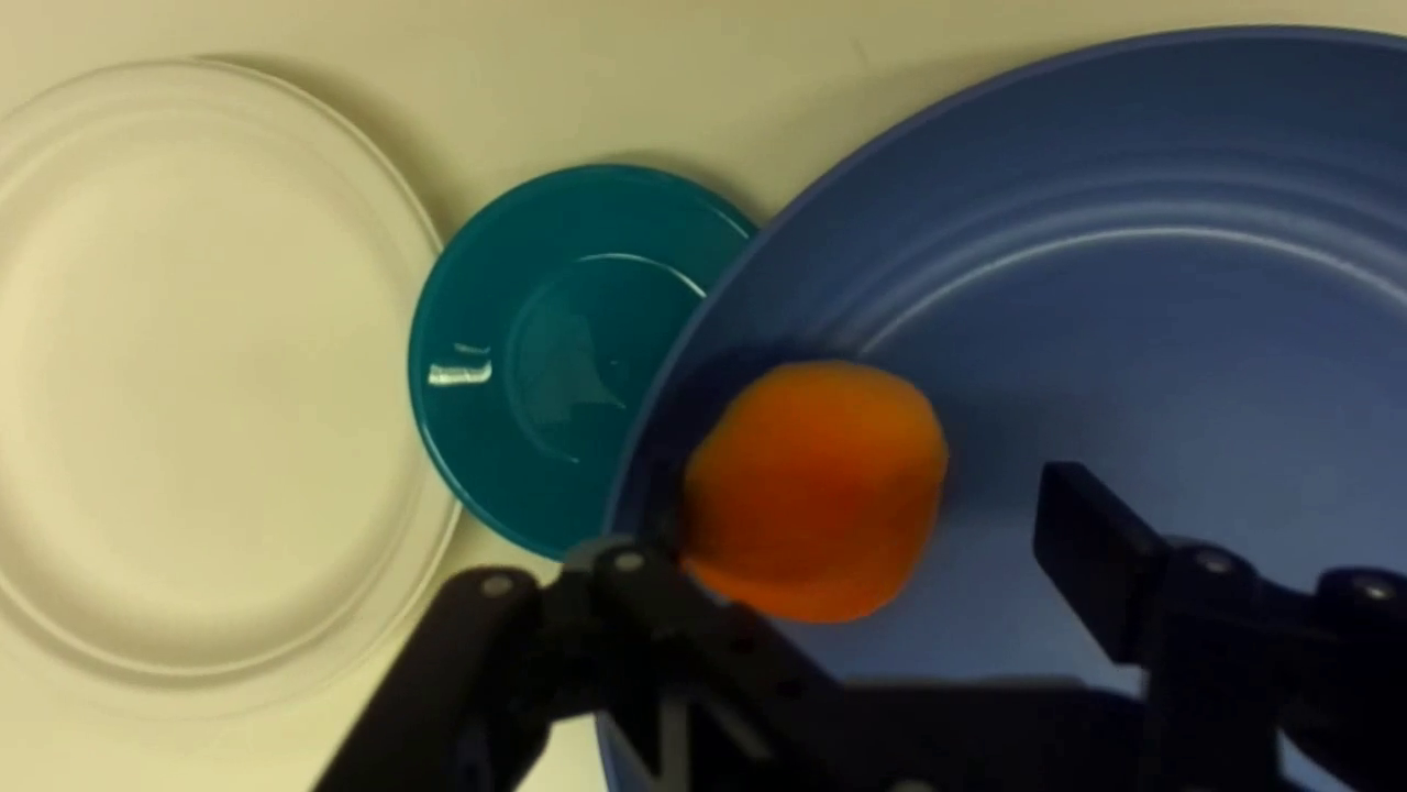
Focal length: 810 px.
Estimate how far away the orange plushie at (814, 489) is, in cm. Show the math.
Real span ≈ 5.0 cm
Opposite edges: (688, 458), (935, 520)
Span in pixels = √((935 − 688)² + (520 − 458)²) = 255 px
Distance from the camera = focal length × real span / span in pixels = 810 × 5.0 / 255 = 15.9 cm
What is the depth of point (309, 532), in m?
0.226
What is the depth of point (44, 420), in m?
0.238
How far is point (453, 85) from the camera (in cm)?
21.8
